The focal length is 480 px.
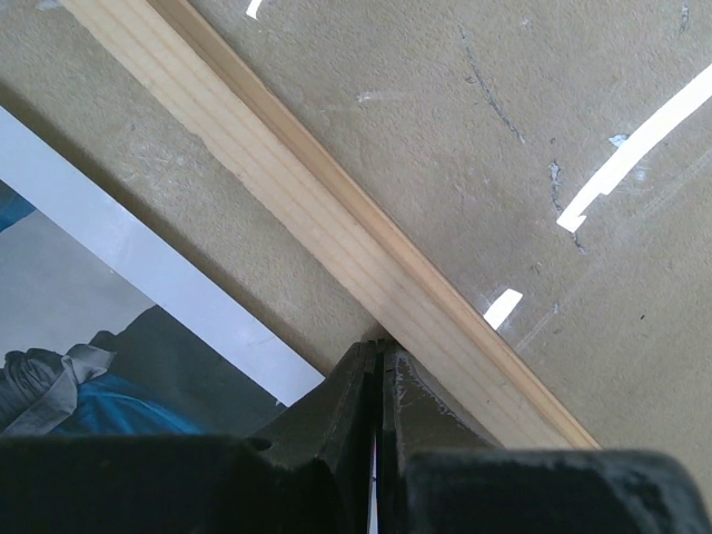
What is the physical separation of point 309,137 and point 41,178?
72 millimetres

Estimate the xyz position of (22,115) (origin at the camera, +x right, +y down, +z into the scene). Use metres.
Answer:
(-0.088, -0.040, 0.136)

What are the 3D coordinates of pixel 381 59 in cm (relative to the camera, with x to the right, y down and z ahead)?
(0.7, -5.6, 13.0)

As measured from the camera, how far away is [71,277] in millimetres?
143

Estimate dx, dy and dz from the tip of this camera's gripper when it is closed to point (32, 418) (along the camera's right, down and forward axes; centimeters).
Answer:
(-10.6, 2.0, 0.7)

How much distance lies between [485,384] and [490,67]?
0.298ft

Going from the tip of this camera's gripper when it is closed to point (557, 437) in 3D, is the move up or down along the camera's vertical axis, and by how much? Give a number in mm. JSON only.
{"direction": "down", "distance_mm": 27}

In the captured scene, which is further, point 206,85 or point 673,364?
point 673,364

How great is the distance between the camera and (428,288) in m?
0.135

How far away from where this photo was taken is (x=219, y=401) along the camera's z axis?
152 millimetres

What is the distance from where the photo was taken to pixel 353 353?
12.8 cm

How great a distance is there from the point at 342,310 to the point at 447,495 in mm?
117

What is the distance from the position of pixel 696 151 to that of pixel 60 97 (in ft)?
0.592

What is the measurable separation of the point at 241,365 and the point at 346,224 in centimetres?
5.6

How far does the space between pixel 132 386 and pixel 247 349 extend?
0.037 m

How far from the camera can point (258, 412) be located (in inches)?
6.00

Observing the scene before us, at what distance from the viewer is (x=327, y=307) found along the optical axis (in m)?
0.147

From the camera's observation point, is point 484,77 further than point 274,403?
No

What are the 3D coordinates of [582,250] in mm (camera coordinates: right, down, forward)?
(70, -5, 142)

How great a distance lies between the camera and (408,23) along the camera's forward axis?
0.419 feet

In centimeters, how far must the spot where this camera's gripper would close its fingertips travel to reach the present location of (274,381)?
3.4

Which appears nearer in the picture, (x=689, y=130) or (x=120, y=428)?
(x=689, y=130)

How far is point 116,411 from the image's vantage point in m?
0.152

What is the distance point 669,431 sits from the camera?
6.17 inches

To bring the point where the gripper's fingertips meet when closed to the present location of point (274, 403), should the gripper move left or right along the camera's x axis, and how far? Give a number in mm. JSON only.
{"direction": "left", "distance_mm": 33}
